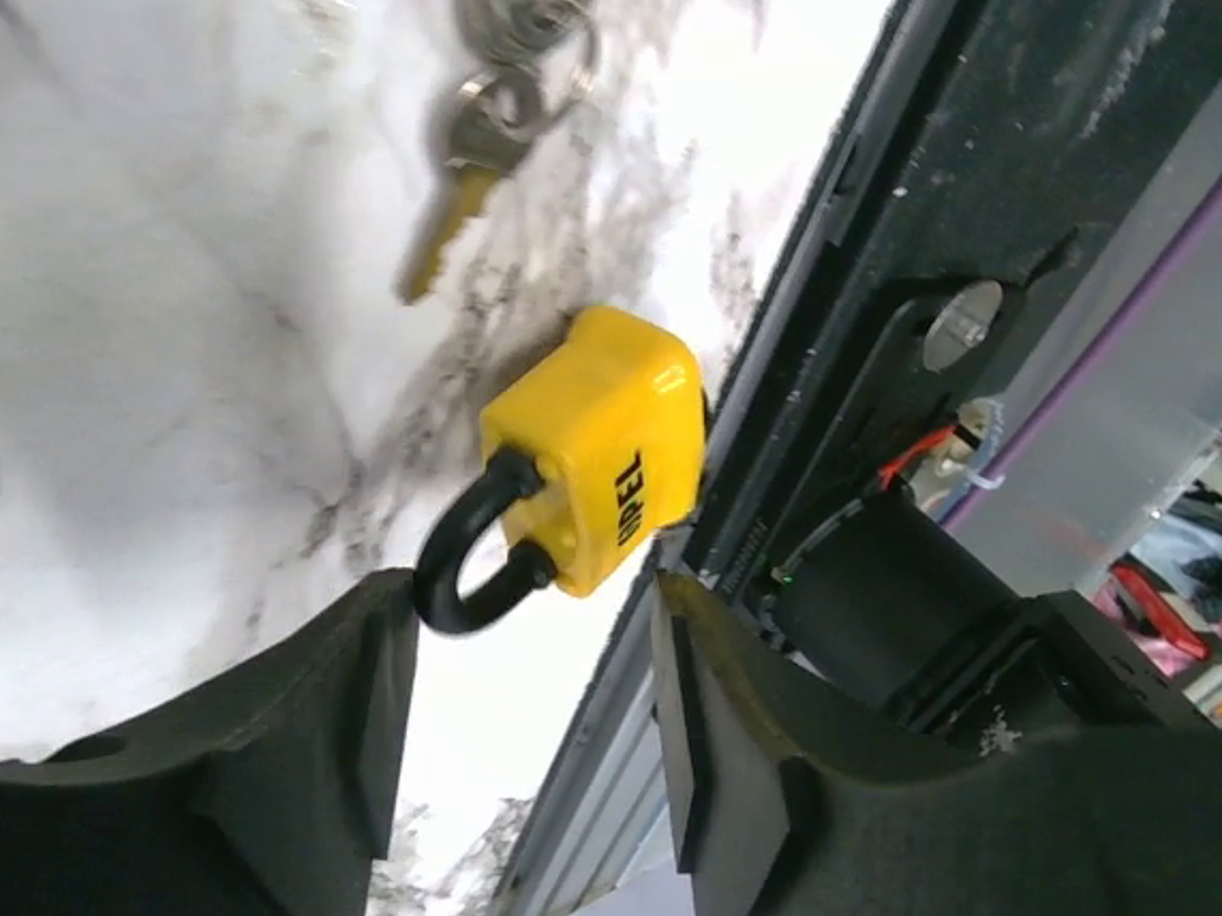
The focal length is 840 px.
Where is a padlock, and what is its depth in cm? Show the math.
Pixel: (593, 444)
Opposite edges: (425, 618), (692, 357)
Span in pixels = √((692 − 425)² + (618 − 357)²) = 373 px
Physical span ≈ 6.7 cm
Distance from the camera = focal length × physical span ÷ span in pixels = 840 × 6.7 ÷ 373 = 15.1 cm
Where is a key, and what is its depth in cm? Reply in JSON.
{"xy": [489, 144], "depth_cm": 13.1}
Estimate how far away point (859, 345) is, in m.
0.24
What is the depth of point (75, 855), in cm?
5.0
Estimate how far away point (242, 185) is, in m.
0.11
